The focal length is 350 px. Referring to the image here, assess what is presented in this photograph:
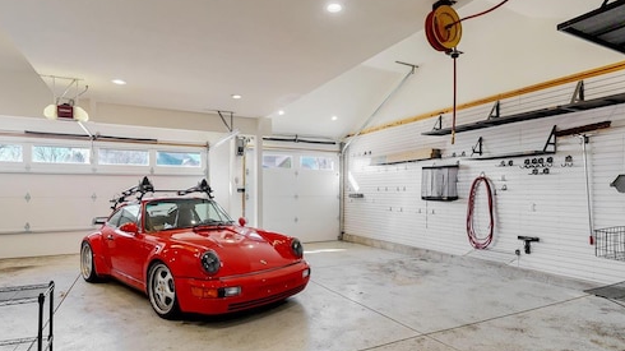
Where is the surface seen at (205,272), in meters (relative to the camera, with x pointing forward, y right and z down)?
(2.97, -0.93, 0.85)

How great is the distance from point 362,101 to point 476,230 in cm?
384

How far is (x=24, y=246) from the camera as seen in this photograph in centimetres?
644

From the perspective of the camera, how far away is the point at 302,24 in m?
3.04

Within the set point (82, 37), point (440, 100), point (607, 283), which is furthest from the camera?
point (440, 100)

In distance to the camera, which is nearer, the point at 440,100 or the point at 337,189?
the point at 440,100

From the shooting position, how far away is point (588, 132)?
4.66 m

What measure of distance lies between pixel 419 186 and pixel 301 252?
4.08m

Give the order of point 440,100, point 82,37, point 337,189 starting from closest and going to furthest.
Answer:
point 82,37 → point 440,100 → point 337,189

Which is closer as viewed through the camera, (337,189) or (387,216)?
(387,216)

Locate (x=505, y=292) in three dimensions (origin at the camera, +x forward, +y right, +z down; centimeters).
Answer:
(445, 244, 149)

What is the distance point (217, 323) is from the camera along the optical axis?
3.16 metres

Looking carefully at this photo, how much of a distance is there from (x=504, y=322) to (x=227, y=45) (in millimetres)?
3817

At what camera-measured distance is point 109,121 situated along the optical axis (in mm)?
5621

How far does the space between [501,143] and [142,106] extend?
5.94 m

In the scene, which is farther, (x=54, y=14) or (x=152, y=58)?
(x=152, y=58)

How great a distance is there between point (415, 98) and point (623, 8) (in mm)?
5255

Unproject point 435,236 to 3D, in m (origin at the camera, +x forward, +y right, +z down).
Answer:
(6.74, 2.35, 1.19)

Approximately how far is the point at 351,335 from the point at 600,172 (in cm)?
392

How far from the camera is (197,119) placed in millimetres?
6309

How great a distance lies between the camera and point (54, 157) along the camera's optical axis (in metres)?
6.78

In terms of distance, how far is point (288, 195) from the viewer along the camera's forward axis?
8.87 m

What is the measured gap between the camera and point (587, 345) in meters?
2.89
